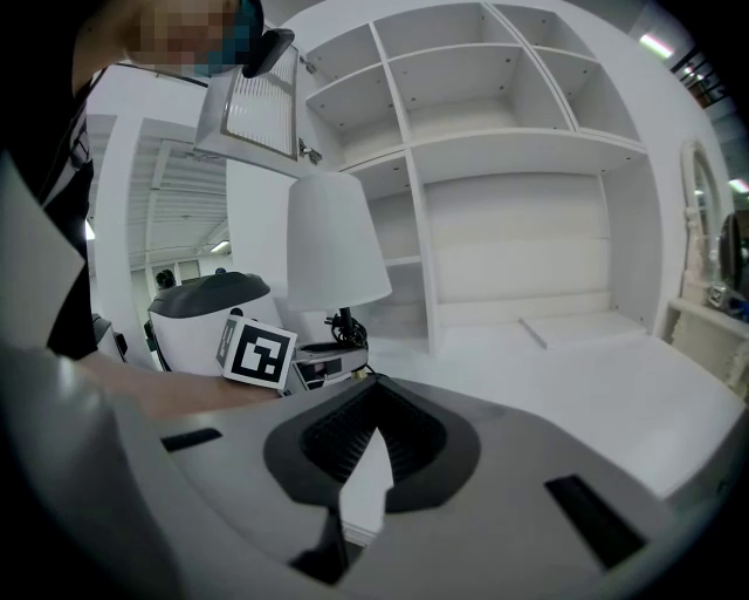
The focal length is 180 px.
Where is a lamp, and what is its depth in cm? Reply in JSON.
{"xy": [334, 259], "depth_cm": 20.5}
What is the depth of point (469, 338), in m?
0.50
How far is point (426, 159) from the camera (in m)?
0.39
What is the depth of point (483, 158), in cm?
37.1
